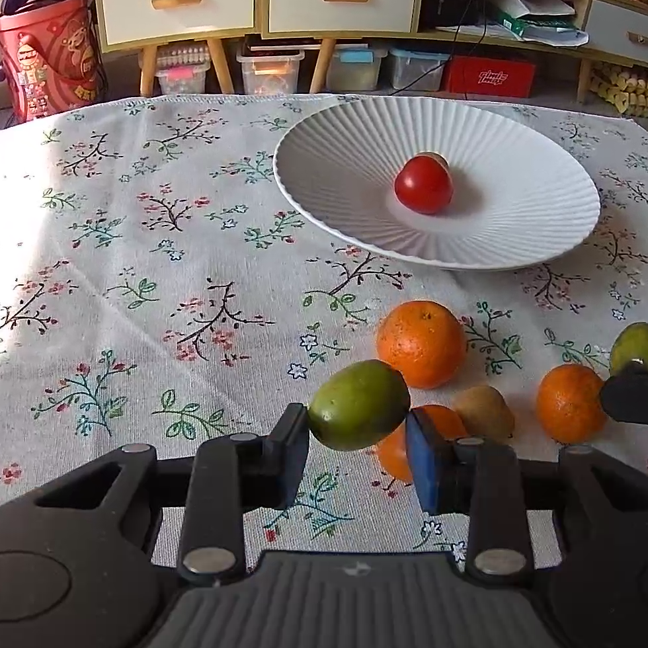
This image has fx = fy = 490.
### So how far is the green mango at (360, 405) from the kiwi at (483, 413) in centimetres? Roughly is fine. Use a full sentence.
The green mango and the kiwi sit about 8 centimeters from each other.

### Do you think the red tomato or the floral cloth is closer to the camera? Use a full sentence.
Looking at the red tomato and the floral cloth, what sits nearer the lens is the floral cloth.

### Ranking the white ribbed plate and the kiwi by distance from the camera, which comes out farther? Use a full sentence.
Of the white ribbed plate and the kiwi, the one sitting further away is the white ribbed plate.

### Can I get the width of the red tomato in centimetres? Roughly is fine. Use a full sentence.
The red tomato has a width of 4 centimeters.

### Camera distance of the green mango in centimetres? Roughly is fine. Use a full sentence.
The picture puts the green mango at a depth of 15 centimeters.

